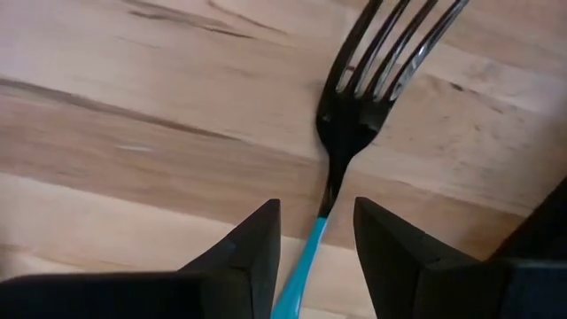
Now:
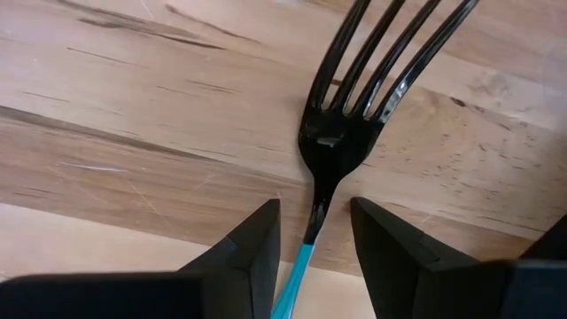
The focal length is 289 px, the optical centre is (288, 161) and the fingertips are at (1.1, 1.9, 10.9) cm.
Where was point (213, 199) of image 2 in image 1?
[233, 177]
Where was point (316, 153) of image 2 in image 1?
[331, 134]
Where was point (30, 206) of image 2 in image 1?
[69, 186]
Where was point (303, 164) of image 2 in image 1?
[319, 143]
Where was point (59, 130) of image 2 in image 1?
[101, 112]
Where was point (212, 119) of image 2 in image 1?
[239, 101]
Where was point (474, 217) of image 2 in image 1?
[471, 194]
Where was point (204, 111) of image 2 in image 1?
[232, 93]
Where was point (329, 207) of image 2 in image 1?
[341, 185]
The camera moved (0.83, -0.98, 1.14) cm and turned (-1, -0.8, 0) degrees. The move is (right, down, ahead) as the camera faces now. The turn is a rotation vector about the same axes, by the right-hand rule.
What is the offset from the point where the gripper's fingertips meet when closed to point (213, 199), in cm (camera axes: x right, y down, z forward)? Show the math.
Match in image 1: (233, 177)
Lens distortion: small
Corrected for the turn = (233, 177) rotated by (1, 0.8, 0) degrees = (237, 172)
Parallax in y = 172 - 199 = -27 px
Pixels from centre = 172 - 161 = 11 px
Depth = (focal length * move down - pixels from centre * move ahead) / parallax = (289 * (-0.98) - 11 * 1.14) / (-27) = (-283.22 - 12.54) / (-27) = -295.76 / (-27) = 11.0 cm
Right of the camera = (x - centre x) * depth / focal length = (213 - 288) * 11.0 / 289 = -2.9 cm
Down from the camera = (y - centre y) * depth / focal length = (199 - 161) * 11.0 / 289 = 1.4 cm
Offset = (right, down, depth) - fingertips = (-2.9, 1.4, 11.0) - (1.1, 1.9, 10.9) = (-4.0, -0.5, 0.1) cm
Between the fingers? maybe
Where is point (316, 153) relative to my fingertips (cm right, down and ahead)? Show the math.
Match in image 1: (331, 134)
Lens distortion: small
Corrected for the turn = (331, 134) rotated by (1, 0.8, 0) degrees = (335, 129)
Parallax in y = 129 - 153 = -24 px
Pixels from centre = 129 - 161 = -32 px
Depth = (focal length * move down - pixels from centre * move ahead) / parallax = (289 * (-0.98) - (-32) * 1.14) / (-24) = (-283.22 - (-36.48)) / (-24) = -246.74 / (-24) = 10.3 cm
Right of the camera = (x - centre x) * depth / focal length = (316 - 288) * 10.3 / 289 = 1.0 cm
Down from the camera = (y - centre y) * depth / focal length = (153 - 161) * 10.3 / 289 = -0.3 cm
Offset = (right, down, depth) - fingertips = (1.0, -0.3, 10.3) - (1.1, 1.9, 10.9) = (-0.1, -2.2, -0.6) cm
Between the fingers? no
